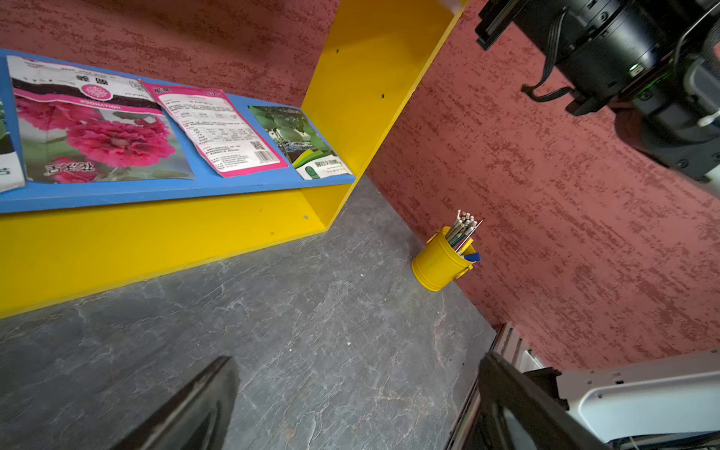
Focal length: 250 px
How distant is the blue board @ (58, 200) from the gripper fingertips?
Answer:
Approx. 259 millimetres.
